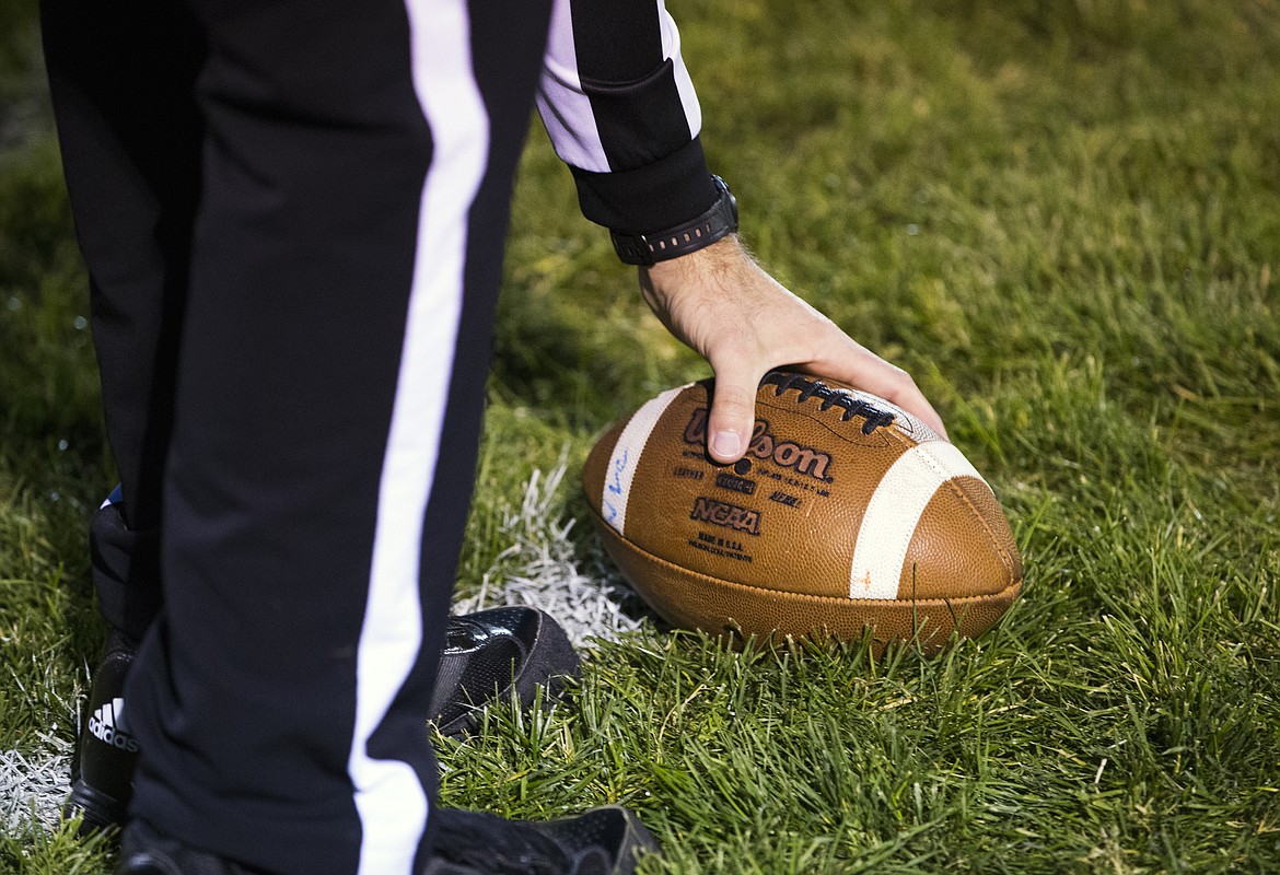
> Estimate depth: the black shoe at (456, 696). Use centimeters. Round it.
108 centimeters
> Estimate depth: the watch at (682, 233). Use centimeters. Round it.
111 centimeters
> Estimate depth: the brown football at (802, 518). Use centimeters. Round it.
107 centimeters
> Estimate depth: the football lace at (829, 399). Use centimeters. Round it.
110 centimeters
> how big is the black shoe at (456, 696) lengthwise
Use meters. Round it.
0.30 meters
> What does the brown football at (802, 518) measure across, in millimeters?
152 millimeters
